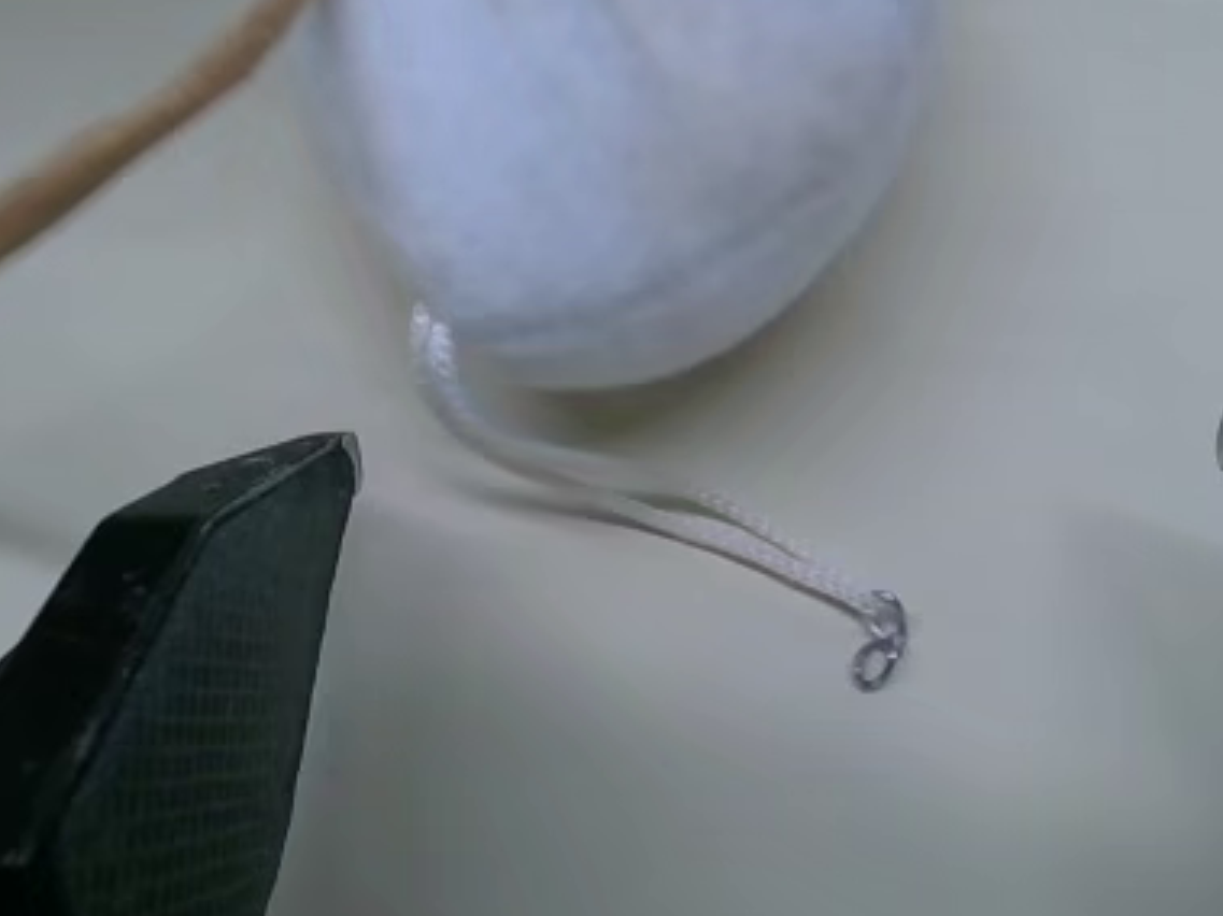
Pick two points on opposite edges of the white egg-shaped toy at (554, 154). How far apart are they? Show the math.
Actual span ≈ 5.1 cm
Opposite edges: (325, 135), (887, 184)
Apparent span = sqrt((887 - 325)^2 + (184 - 135)^2) = 564 px
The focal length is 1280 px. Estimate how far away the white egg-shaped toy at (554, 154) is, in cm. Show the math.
Distance from the camera = focal length * actual span / apparent span = 1280 * 5.1 / 564 = 11.6 cm
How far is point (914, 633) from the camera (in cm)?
11.6
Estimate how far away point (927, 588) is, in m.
0.118
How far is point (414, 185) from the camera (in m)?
0.105
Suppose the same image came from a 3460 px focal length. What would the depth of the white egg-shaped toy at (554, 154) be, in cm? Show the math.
Distance from the camera = focal length * actual span / apparent span = 3460 * 5.1 / 564 = 31.3 cm
